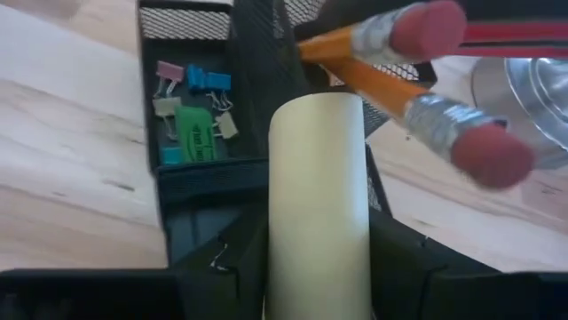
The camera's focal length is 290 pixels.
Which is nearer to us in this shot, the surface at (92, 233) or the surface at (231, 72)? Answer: Going with the surface at (92, 233).
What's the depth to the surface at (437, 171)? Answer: The surface at (437, 171) sits about 22.8 centimetres away.
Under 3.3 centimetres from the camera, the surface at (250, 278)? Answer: no
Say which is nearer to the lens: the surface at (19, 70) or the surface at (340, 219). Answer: Looks like the surface at (340, 219).
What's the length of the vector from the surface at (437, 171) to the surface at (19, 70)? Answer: 28.8 centimetres
